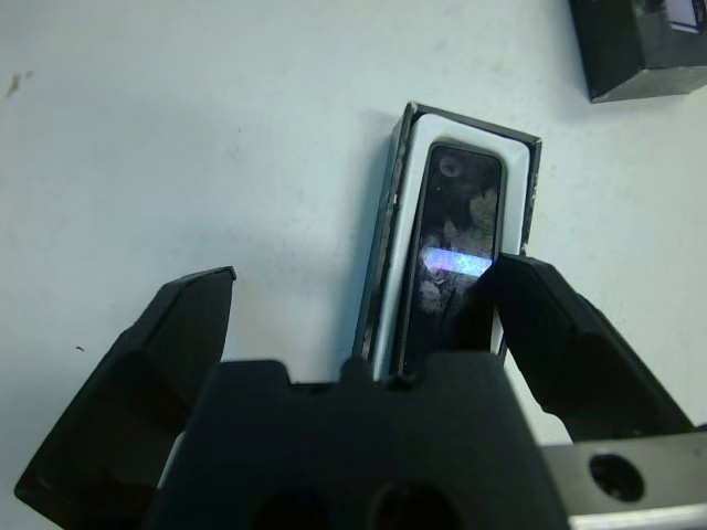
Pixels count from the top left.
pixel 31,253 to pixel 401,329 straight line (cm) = 13.9
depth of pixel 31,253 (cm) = 11.8
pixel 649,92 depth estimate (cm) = 14.1
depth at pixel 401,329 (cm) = 11.4
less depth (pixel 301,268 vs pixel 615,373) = pixel 615,373
